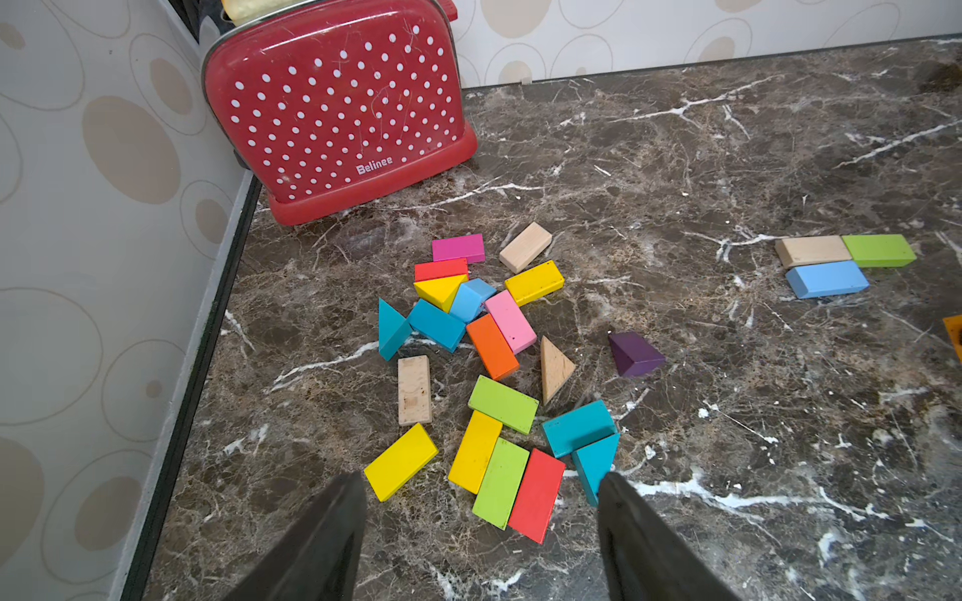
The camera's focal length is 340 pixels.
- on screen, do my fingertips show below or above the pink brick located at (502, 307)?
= below
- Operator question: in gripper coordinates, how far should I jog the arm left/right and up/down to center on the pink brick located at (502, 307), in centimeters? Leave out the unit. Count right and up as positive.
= [2.8, -7.9]
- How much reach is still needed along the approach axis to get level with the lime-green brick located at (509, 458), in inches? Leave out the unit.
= 5.5
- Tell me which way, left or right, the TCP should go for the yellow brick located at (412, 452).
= left
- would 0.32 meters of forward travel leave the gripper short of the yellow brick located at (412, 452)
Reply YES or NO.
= NO
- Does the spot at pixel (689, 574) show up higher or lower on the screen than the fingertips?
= lower
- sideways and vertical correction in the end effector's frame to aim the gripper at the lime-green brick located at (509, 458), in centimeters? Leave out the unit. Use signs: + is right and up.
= [2.8, -15.7]
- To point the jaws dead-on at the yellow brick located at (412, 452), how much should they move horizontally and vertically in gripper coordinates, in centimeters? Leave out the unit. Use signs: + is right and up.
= [-5.7, -16.0]
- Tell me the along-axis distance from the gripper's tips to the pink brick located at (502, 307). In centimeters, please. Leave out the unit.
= 25.1
